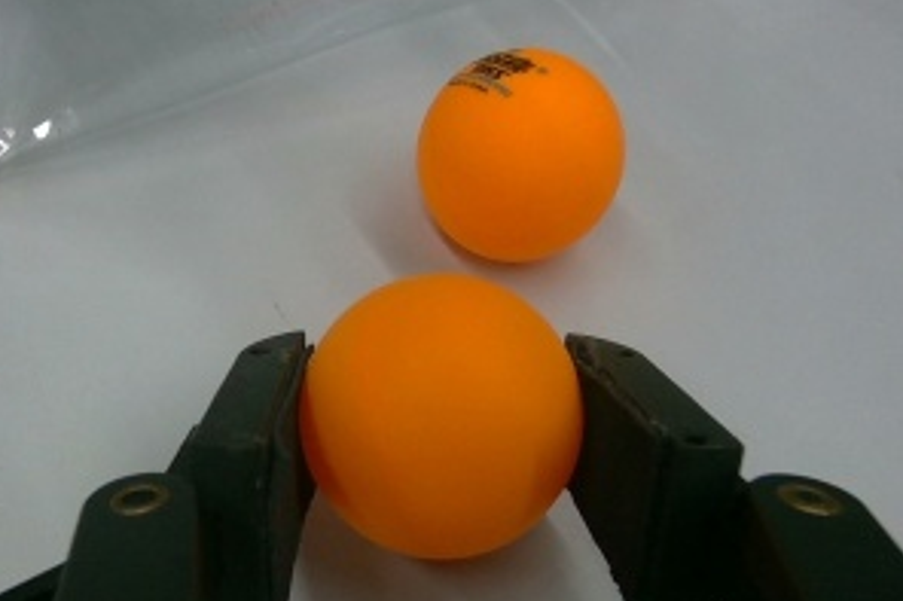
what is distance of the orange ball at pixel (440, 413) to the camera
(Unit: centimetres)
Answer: around 6.9 centimetres
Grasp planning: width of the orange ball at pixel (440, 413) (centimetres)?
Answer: around 3.2 centimetres
